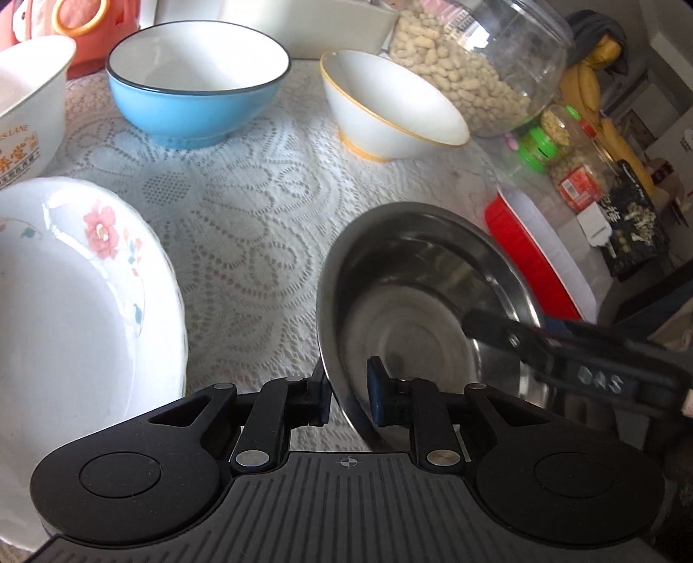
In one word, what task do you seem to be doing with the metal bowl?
Grasping
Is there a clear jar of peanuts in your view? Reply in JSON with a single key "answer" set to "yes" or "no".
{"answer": "yes"}
How big is the depth gap between the steel bowl at column 416, row 303 and the flowered plate at column 78, row 303?
Something like 6.7 centimetres.
The blue bowl at column 197, row 82 — depth?
The camera is 22.4 centimetres from the blue bowl at column 197, row 82.
what's the gap in depth from the surface at column 344, row 555 to the surface at column 253, row 141
20.5 centimetres farther.
I'd like to know the distance between the flowered plate at column 78, row 303 and the yellow-rimmed bowl at column 390, row 108.
Best guess: 33.2 centimetres.
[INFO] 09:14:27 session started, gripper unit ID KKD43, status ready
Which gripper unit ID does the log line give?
KKD43
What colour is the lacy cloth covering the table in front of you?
White
